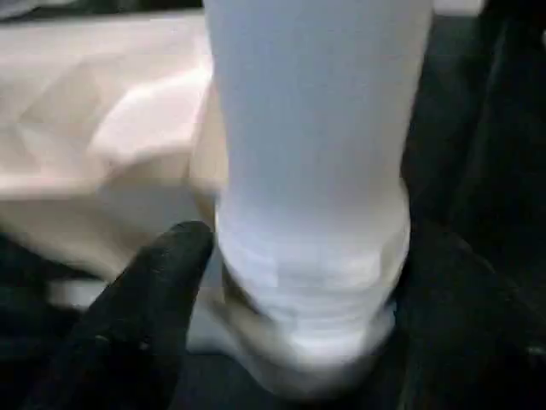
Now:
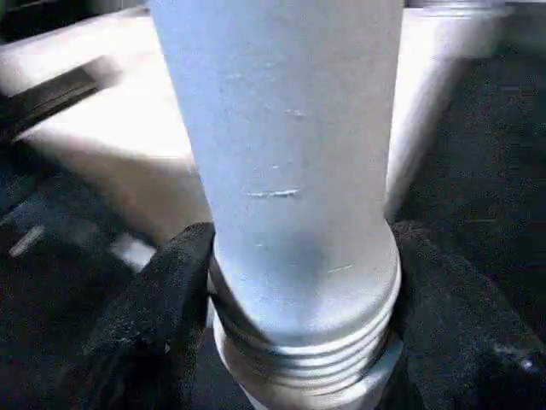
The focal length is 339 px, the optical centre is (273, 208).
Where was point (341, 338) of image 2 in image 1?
moved
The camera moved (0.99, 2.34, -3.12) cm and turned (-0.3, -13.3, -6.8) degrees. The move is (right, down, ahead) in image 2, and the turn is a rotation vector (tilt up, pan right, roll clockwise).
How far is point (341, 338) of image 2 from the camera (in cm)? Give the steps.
Same point in image 1: it moved, so can't triangulate
Depth by eye ≈ 7.6 cm
